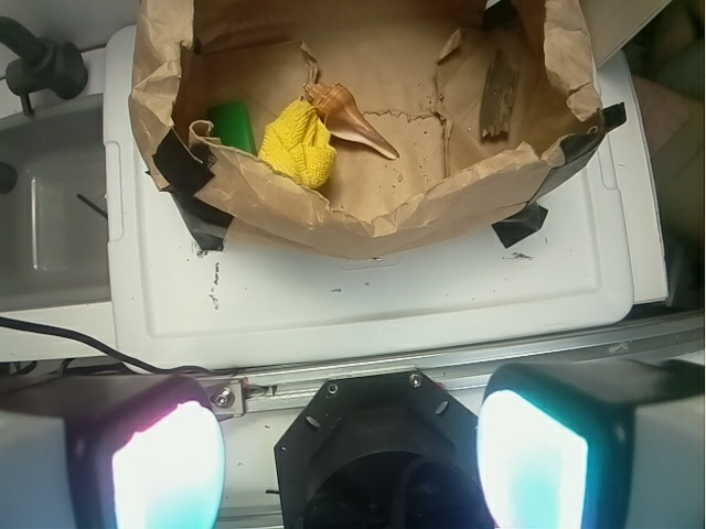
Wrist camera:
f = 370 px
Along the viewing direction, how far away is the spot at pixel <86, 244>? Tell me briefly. 37.2 cm, roughly.
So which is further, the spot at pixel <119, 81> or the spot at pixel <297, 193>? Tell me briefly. The more distant is the spot at pixel <119, 81>.
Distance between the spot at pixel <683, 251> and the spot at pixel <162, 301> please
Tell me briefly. They're about 43.8 cm apart.
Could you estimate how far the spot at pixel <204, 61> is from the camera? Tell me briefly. Roughly 29.1 cm from the viewpoint.
